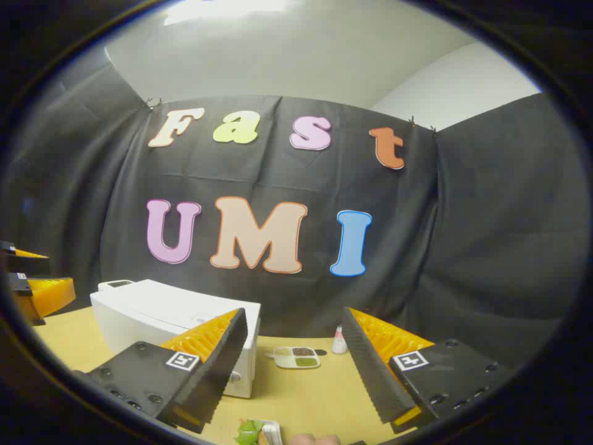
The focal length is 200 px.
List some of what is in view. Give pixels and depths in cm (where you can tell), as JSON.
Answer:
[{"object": "microwave", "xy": [160, 318], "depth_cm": 32.1}, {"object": "white plate", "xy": [274, 432]}]

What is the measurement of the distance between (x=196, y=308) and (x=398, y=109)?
7.615ft

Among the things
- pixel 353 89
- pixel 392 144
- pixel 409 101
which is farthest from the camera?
pixel 353 89

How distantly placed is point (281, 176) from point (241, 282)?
53.9 cm

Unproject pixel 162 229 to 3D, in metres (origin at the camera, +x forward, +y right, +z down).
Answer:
(0.744, -0.600, 0.033)

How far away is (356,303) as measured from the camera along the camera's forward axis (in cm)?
79.6

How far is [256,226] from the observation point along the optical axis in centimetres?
79.9

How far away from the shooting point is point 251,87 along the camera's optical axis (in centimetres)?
172.4

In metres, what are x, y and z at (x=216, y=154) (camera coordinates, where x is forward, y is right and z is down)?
(0.831, -0.376, -0.363)

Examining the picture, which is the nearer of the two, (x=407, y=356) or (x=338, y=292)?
(x=407, y=356)

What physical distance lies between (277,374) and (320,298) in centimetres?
41.5

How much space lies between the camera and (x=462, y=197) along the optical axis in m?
0.670

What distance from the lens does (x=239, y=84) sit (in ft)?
5.391

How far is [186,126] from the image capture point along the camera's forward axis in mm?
820

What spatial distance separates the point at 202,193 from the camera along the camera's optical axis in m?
0.798

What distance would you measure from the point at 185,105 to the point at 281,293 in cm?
124.5

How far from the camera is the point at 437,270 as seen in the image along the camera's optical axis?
0.730 meters
